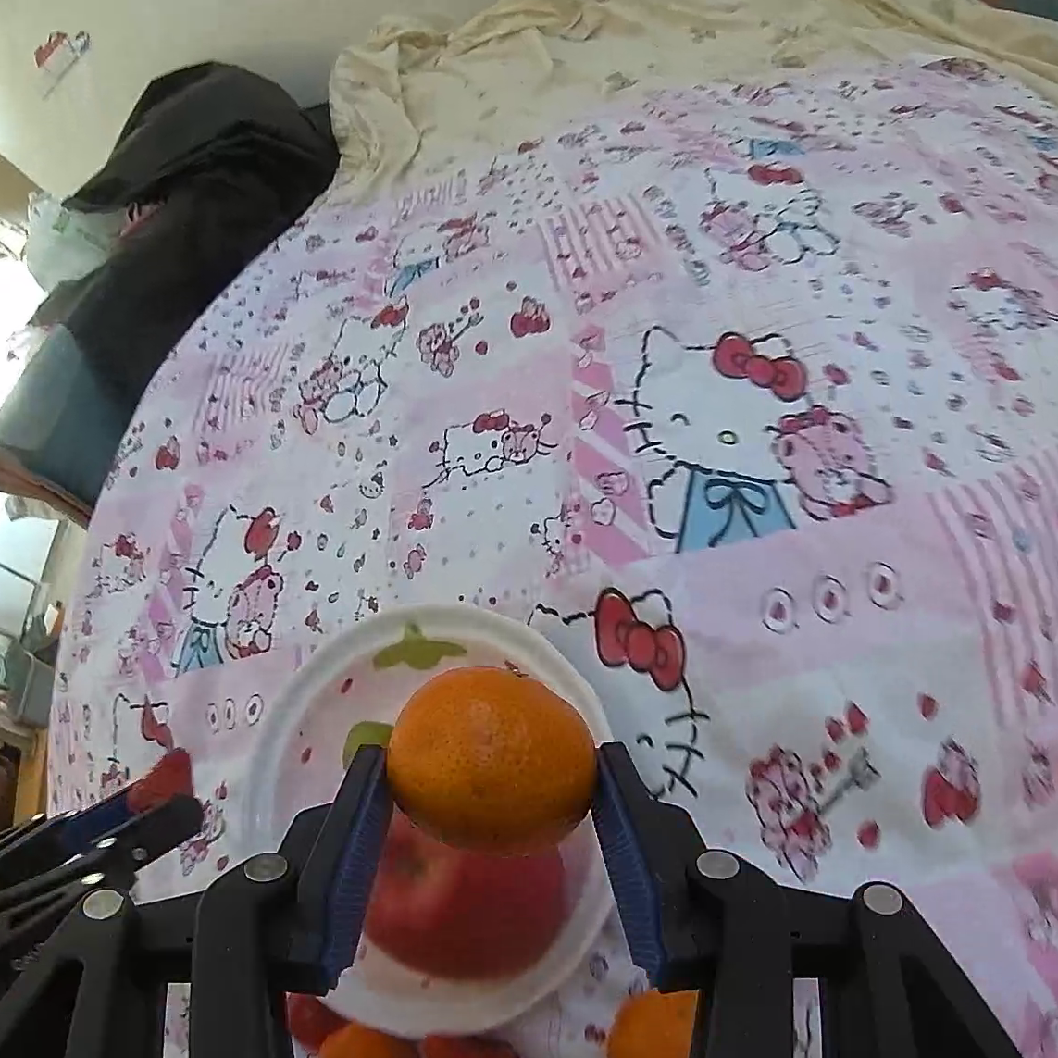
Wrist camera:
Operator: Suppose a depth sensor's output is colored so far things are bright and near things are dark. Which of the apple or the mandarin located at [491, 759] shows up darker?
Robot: The mandarin
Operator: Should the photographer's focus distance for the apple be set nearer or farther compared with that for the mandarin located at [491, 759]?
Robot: Farther
